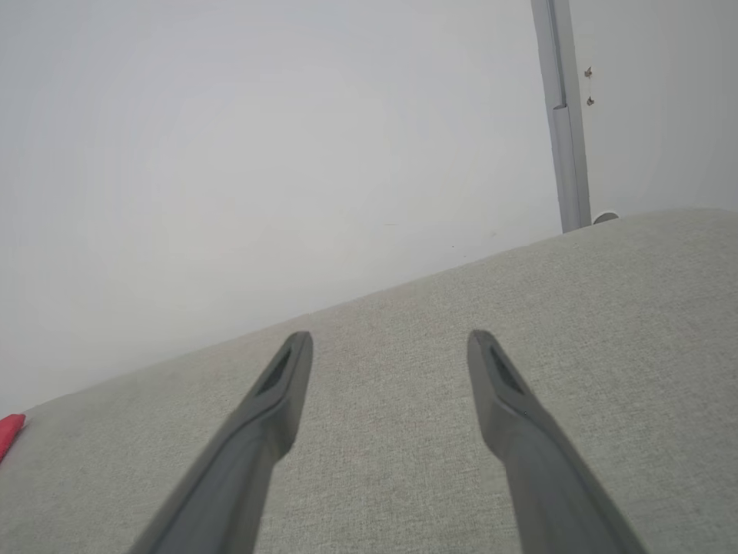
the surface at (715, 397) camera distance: 19.9 centimeters
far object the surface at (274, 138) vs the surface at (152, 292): The surface at (152, 292)
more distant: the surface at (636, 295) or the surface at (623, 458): The surface at (636, 295)
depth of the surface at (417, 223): 56.4 centimeters
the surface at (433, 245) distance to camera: 57.8 centimeters
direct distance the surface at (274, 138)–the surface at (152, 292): 32.7 centimeters
